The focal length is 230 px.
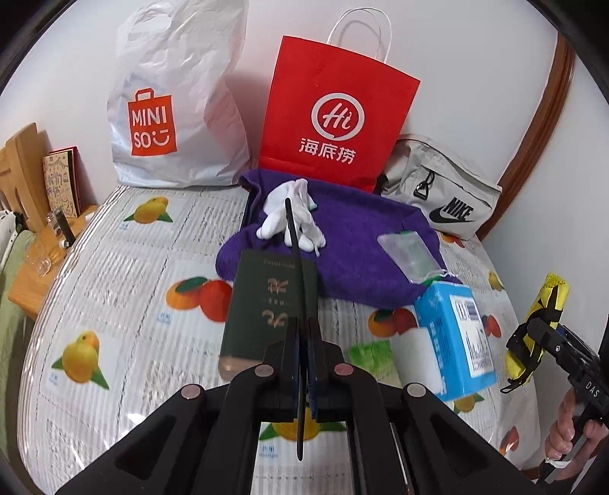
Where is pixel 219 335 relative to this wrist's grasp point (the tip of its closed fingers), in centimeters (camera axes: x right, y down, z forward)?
(-8.5, 3.9, 9.5)

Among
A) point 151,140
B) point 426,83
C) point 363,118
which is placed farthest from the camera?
point 426,83

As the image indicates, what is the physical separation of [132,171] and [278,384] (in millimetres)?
409

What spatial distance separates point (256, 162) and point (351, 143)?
179 mm

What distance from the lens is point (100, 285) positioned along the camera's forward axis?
8.33 inches

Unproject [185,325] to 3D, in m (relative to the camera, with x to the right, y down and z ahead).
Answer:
(-0.123, 0.065, 0.222)

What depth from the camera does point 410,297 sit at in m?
0.302

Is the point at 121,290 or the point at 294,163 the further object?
the point at 294,163

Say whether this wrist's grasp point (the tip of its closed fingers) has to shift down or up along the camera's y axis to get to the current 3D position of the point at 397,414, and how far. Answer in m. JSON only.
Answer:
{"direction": "down", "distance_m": 0.017}

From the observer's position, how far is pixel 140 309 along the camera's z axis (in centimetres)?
21.4

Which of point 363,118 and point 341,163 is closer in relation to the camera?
point 363,118

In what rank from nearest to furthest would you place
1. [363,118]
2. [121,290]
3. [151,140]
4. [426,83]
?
[121,290], [151,140], [363,118], [426,83]

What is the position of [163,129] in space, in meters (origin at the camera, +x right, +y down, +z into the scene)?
(-0.187, -0.183, 0.237)

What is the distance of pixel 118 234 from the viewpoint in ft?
0.864

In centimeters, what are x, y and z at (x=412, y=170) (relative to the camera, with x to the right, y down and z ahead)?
(22.7, -19.2, 41.0)

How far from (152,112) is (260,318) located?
29.7 centimetres

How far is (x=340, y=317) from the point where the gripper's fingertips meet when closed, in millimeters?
158

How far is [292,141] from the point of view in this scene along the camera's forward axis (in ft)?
1.169

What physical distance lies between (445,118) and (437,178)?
189 millimetres

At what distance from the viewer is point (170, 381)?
0.181 m

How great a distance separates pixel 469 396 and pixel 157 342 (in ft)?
1.362

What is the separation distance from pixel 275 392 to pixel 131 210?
36.8 cm

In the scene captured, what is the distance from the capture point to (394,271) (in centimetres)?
34.2

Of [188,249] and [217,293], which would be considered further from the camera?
[188,249]

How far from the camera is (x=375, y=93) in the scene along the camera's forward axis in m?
0.281

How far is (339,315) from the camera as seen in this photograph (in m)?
0.280

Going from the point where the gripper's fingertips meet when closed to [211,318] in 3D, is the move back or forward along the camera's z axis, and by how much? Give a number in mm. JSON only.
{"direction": "forward", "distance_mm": 104}
